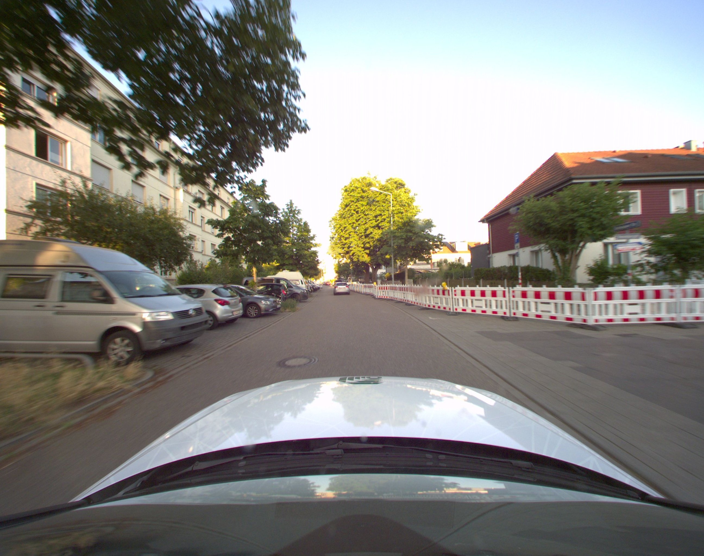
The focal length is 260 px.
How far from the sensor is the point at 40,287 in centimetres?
631

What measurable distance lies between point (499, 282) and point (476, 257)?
8.36 meters

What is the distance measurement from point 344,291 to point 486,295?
1925 centimetres

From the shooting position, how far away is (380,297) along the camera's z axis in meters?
21.6

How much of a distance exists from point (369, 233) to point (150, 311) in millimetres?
33423

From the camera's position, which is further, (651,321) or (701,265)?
(701,265)

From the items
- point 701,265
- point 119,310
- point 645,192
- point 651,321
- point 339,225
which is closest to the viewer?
point 119,310

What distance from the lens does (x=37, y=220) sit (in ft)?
44.6

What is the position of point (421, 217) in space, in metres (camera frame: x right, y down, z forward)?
(4.72, -4.32, 19.37)

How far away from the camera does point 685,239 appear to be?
9409mm

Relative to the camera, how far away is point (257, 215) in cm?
1338

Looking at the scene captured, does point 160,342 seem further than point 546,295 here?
No

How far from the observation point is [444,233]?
67.4 ft

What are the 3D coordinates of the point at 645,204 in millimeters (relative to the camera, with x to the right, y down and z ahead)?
(14453, -3586, 13192)

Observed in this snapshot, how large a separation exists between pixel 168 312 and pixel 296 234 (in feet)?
71.5

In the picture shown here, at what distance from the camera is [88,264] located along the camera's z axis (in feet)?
17.1

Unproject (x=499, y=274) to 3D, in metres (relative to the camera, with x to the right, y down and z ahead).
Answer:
(9.36, -0.16, 17.26)

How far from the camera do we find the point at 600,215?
405 inches

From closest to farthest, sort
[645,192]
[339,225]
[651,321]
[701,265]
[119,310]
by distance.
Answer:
[119,310] → [651,321] → [701,265] → [645,192] → [339,225]

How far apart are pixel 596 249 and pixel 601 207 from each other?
4.49 meters

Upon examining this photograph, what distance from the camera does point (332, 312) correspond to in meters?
11.8

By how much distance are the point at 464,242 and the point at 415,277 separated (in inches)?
983
